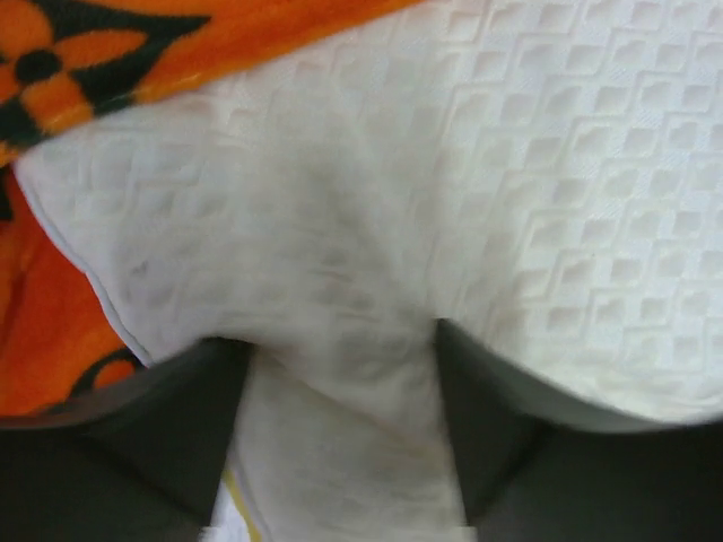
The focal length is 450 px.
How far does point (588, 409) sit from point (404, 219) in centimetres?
7.6

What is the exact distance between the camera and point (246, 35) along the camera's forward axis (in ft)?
0.400

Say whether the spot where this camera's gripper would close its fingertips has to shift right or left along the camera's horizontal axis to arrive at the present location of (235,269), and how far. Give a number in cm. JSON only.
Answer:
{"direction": "left", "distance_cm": 3.0}

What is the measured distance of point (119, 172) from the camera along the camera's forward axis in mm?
120

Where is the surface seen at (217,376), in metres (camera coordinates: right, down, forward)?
(-0.036, 0.026, 0.113)

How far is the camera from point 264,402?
0.138 meters

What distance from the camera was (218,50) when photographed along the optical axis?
0.122 metres

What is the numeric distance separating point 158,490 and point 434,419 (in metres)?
0.083

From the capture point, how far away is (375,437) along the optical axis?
0.141m

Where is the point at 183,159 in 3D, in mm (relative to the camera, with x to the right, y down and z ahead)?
(-48, -32, 121)

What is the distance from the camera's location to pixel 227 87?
12.4cm

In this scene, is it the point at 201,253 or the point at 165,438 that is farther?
the point at 201,253

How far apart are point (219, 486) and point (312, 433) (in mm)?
33

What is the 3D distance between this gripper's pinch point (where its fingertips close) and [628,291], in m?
0.098

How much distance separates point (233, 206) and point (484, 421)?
0.084 meters

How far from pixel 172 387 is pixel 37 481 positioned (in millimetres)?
34

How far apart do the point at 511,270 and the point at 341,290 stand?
0.180 feet

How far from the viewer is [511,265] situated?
142 mm

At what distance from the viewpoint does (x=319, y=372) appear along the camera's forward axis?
0.134 meters

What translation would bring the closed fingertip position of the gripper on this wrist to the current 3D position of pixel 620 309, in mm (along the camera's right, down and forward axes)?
(94, -6, 1)

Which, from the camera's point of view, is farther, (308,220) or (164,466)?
(308,220)

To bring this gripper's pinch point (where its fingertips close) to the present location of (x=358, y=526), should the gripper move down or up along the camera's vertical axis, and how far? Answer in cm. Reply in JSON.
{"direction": "down", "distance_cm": 6.5}

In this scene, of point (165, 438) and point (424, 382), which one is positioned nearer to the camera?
point (165, 438)

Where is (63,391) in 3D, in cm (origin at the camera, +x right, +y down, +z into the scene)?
(-9.0, 3.5, 13.4)

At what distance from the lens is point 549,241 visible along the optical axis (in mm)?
143
